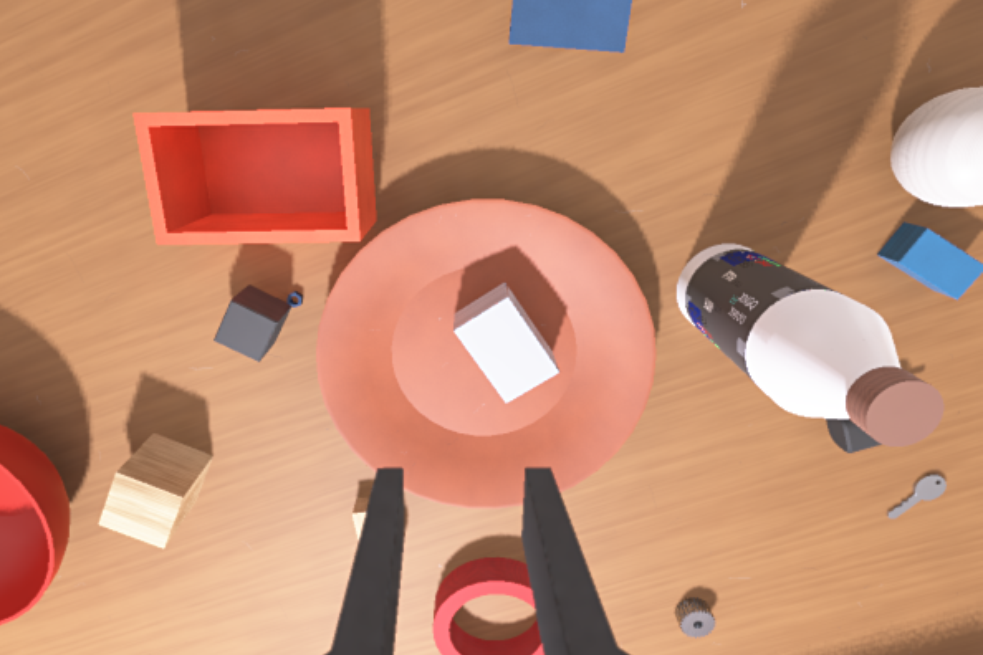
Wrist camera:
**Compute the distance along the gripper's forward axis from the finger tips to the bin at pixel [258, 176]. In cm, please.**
24.8 cm from the fingertips.

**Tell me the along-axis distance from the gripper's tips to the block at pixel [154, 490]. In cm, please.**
21.0 cm ahead.

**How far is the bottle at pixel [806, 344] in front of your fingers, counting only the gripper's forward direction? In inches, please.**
The bottle at pixel [806, 344]: 4.5 in.

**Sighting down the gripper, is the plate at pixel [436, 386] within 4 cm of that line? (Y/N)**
N.

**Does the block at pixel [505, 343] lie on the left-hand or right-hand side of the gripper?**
Confirmed: right.

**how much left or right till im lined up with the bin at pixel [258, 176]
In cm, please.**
That's 12.5 cm to the left.

